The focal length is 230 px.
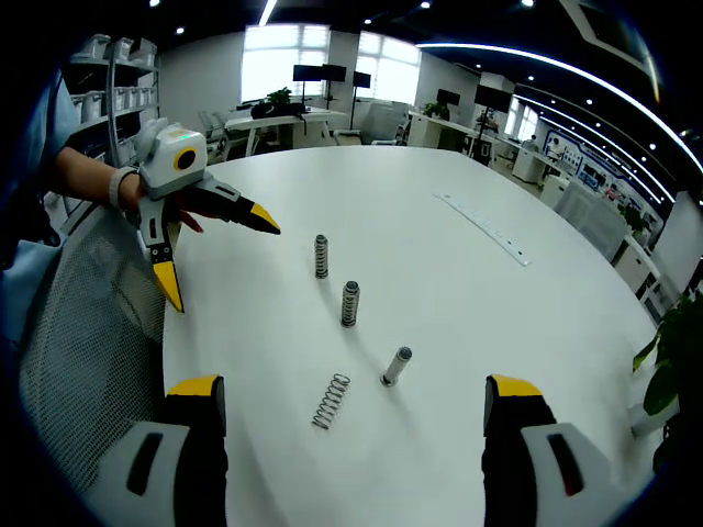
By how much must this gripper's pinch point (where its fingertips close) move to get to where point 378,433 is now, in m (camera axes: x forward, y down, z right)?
(0.042, 0.080, 0.016)

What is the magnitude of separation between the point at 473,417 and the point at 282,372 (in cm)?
19.6

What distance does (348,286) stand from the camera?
0.215 meters

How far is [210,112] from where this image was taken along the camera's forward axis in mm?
2806

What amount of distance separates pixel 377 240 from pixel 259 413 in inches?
11.51

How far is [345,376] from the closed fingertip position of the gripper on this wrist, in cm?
9.1

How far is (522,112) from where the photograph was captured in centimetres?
410.3

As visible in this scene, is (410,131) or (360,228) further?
(410,131)

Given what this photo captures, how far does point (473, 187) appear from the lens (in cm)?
63.8

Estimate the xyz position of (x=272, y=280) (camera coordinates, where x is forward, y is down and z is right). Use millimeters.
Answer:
(285, 11, -107)

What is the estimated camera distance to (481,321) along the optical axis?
0.267 meters

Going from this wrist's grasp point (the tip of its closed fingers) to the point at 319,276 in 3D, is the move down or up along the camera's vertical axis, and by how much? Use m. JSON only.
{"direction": "up", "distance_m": 0.056}

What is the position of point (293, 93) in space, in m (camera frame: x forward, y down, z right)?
(3.284, -3.336, -1.163)

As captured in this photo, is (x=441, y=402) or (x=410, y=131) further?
(x=410, y=131)

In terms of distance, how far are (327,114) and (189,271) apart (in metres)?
2.164

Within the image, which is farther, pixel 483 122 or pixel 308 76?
pixel 308 76

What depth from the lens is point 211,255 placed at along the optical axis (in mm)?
307

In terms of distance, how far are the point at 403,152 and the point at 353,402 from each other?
2.971 ft

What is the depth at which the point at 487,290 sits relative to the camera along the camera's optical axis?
0.308 metres

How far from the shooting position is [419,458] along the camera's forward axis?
0.149 m

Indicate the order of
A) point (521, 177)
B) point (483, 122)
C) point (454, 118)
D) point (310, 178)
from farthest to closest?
1. point (454, 118)
2. point (521, 177)
3. point (483, 122)
4. point (310, 178)

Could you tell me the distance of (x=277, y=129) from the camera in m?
3.002

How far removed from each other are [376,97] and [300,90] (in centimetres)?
163.2

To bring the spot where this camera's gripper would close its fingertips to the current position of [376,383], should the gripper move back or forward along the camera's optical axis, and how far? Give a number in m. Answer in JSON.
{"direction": "forward", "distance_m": 0.078}

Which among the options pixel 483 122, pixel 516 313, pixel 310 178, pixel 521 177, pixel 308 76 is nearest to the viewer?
pixel 516 313

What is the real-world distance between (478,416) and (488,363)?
67 mm

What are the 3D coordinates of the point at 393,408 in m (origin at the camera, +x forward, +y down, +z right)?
(0.185, 0.127, 0.035)
